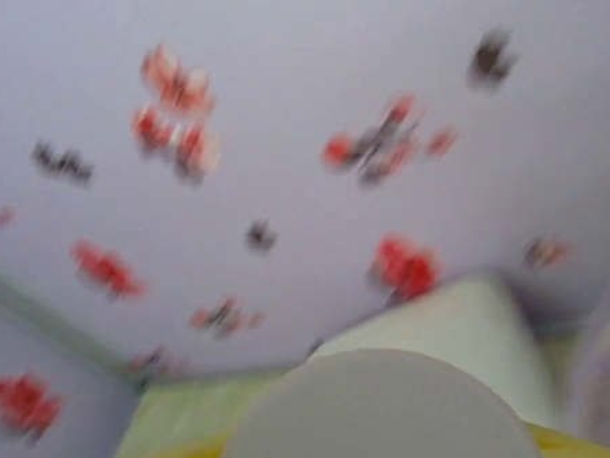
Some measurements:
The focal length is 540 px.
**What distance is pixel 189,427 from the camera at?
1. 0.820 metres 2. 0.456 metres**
1

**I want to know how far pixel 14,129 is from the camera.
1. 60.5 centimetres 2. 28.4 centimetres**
1

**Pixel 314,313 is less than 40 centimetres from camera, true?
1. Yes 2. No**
2

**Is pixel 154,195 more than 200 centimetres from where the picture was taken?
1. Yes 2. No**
2

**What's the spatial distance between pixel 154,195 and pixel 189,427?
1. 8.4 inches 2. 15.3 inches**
2

